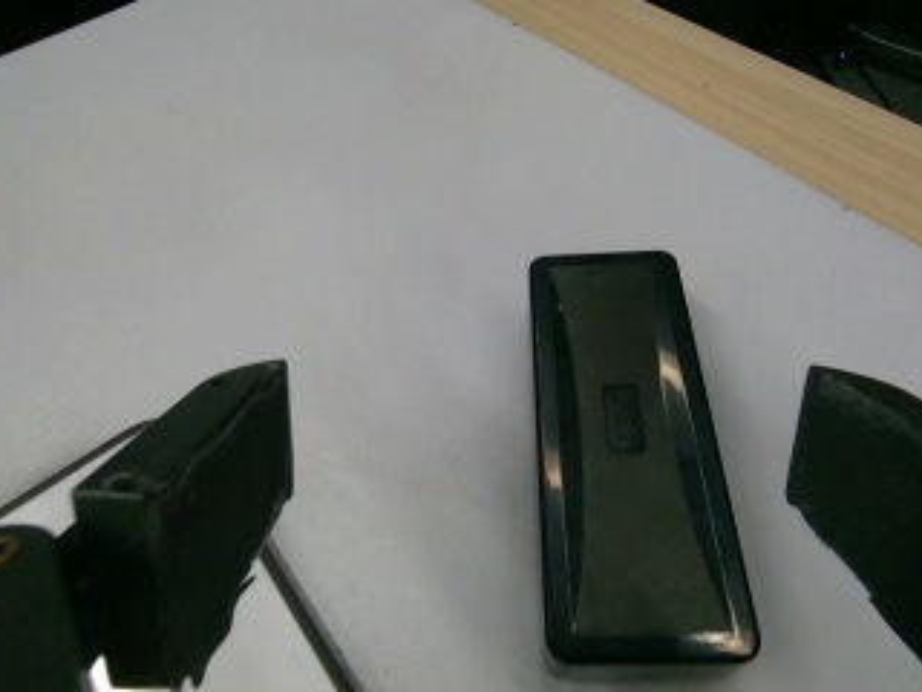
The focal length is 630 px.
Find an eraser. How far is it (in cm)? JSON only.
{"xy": [632, 465], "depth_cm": 16.8}
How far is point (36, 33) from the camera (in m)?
0.43
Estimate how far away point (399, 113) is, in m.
0.31
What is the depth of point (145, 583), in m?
0.06
